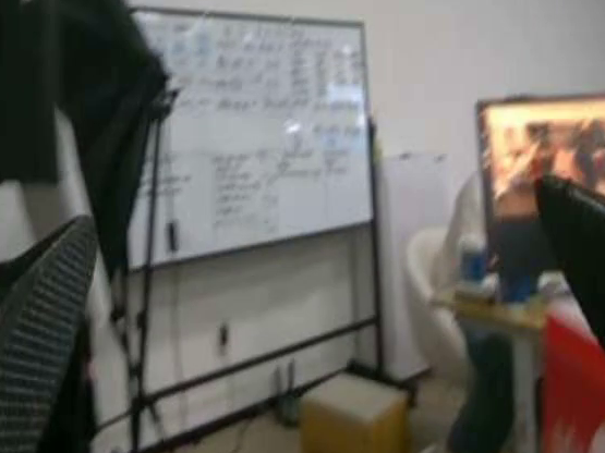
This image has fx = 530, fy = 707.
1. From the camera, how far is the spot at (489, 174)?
144 centimetres
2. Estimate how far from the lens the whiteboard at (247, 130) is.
255 centimetres
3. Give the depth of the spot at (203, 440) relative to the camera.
272 centimetres
